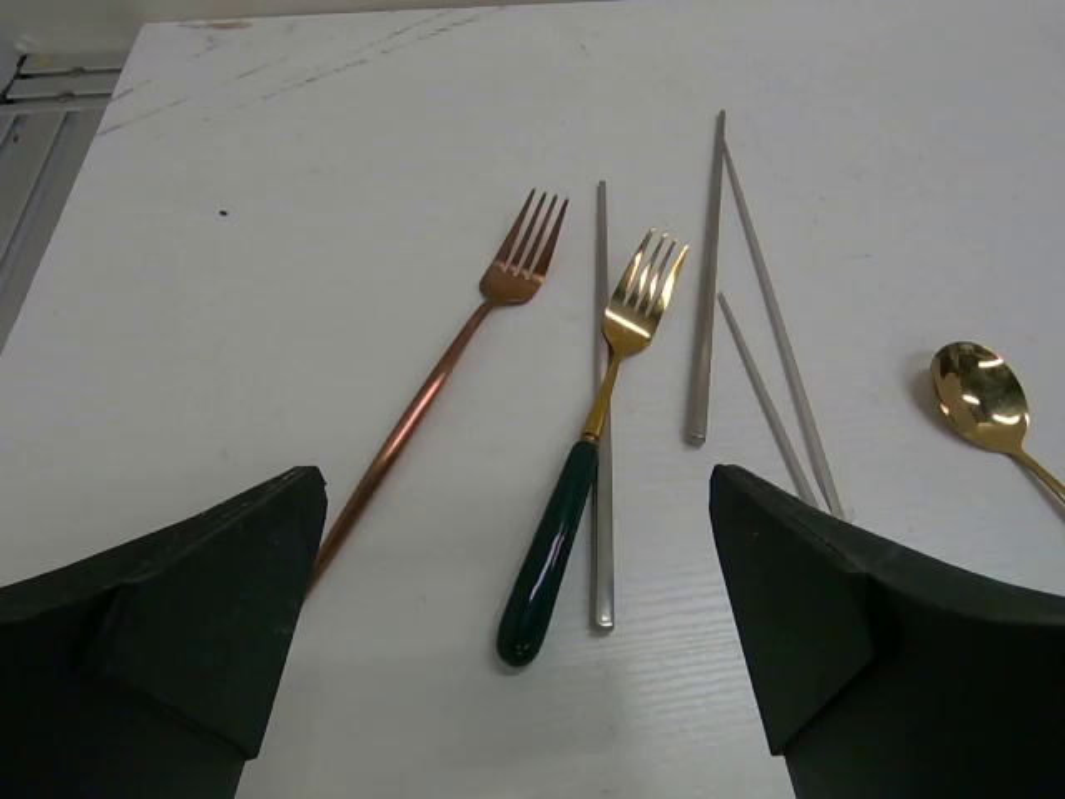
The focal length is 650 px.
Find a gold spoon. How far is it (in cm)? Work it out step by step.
Location: (982, 395)
Opposite edges: (970, 441), (1026, 413)
Size in pixels = sqrt((1026 - 970)^2 + (441 - 413)^2) = 63 px
Real size ≈ 2.4 cm
Depth = focal length * real size / size in pixels = 650 * 2.4 / 63 = 24.8 cm
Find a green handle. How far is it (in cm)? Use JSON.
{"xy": [526, 616], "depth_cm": 20.8}
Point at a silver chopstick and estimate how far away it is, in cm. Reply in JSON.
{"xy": [822, 473], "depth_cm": 25.2}
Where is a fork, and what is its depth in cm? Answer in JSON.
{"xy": [634, 312], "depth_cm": 28.9}
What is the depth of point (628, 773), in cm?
19.4
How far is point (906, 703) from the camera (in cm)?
7.1
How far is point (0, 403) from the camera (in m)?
0.265
